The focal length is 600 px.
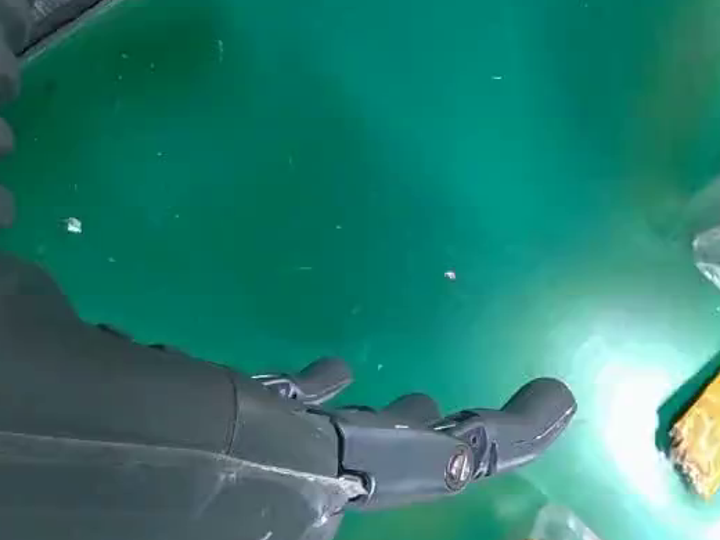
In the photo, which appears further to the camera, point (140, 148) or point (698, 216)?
point (698, 216)

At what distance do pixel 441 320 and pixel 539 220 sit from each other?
56 mm

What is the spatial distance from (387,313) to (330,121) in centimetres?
7.6

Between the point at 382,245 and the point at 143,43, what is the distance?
0.314ft

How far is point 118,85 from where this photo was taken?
0.502 feet

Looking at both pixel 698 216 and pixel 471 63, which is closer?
pixel 471 63

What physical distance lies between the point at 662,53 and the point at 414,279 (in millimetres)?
133

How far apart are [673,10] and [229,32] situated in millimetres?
169

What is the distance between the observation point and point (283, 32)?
0.163m

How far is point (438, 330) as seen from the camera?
23.7 cm

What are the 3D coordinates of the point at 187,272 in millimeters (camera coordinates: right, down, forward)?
(-50, 0, 183)

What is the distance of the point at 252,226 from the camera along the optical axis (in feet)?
0.606

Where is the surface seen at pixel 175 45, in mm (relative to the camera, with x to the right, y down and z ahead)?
(-46, -57, 154)

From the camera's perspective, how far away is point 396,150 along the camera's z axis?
0.193 metres

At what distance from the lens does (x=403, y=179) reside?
199mm

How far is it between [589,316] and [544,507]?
5.11 inches

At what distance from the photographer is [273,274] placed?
0.641 ft

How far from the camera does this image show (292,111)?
0.174 meters

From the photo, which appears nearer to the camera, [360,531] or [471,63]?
[471,63]

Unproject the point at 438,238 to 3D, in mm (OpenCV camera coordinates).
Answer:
(29, -11, 217)

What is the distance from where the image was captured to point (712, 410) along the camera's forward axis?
1.181ft
